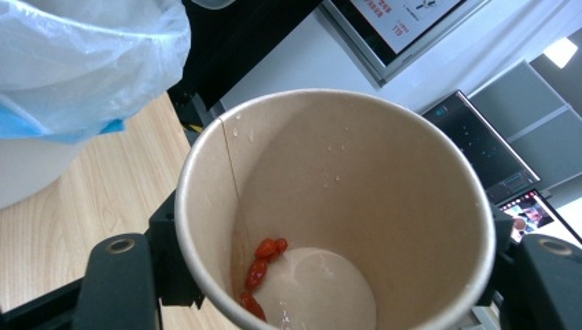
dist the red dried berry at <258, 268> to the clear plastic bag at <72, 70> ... 15 cm
